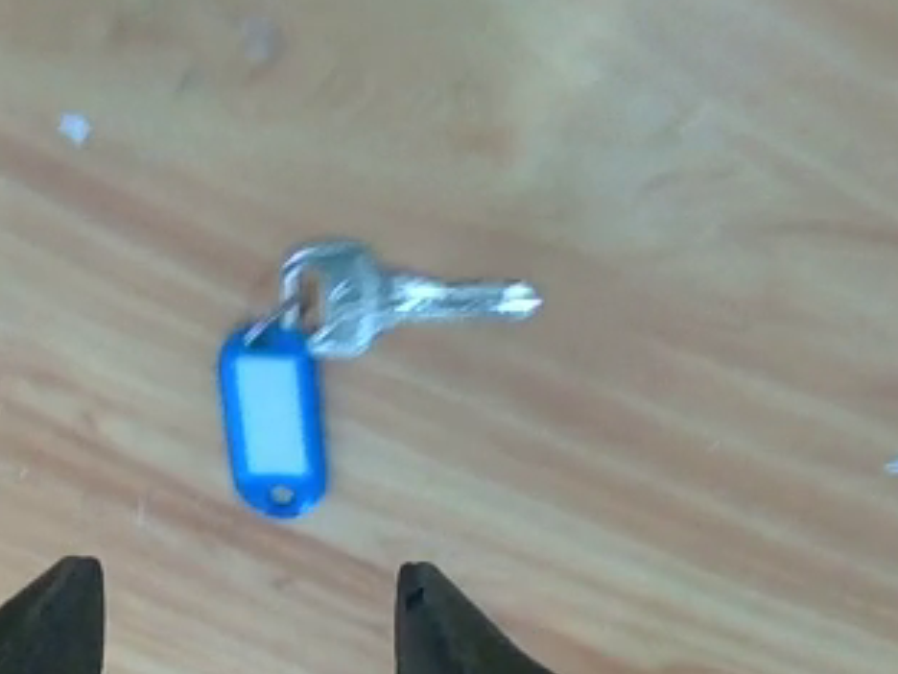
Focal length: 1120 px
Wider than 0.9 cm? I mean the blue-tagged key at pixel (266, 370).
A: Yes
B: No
A
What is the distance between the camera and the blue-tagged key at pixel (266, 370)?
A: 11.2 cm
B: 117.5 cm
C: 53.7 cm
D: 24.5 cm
D
